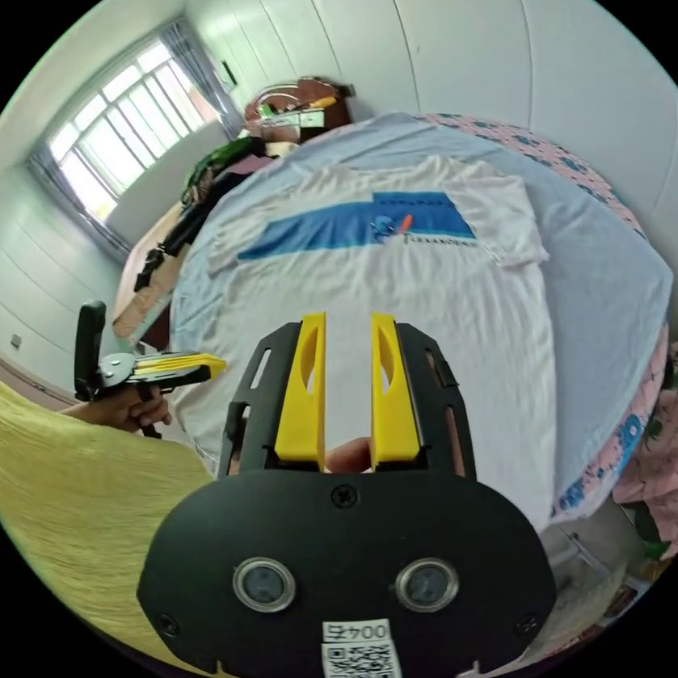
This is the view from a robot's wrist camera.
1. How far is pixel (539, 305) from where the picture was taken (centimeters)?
Around 23 cm.
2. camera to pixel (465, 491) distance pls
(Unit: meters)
Around 0.04 m.
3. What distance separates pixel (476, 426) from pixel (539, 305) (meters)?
Around 0.19 m.
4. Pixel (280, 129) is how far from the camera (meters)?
Around 1.34 m.
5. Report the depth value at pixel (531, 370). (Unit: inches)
Around 8 in.
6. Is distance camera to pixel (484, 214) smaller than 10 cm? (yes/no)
No.
